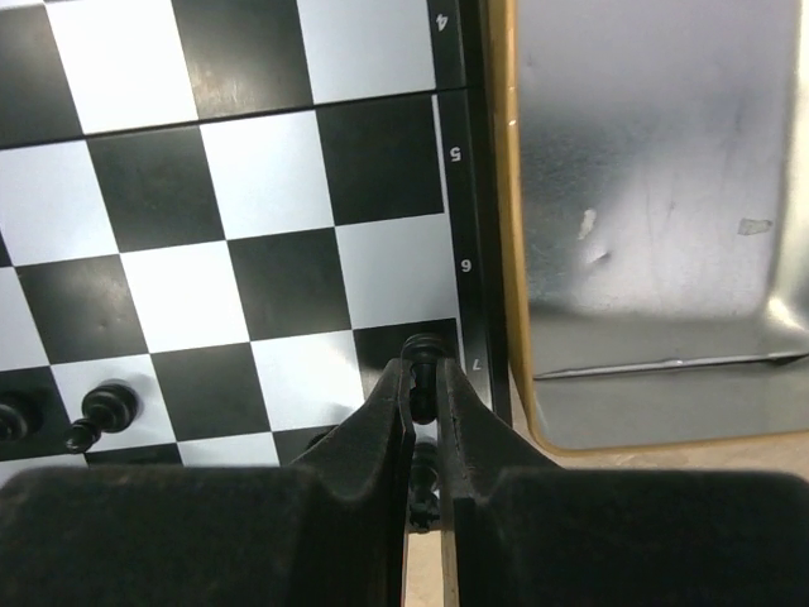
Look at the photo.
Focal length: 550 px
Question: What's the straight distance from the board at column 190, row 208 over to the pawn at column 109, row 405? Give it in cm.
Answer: 6.6

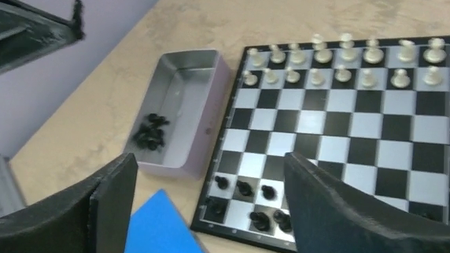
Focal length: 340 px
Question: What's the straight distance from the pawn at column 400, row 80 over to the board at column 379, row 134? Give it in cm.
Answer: 7.0

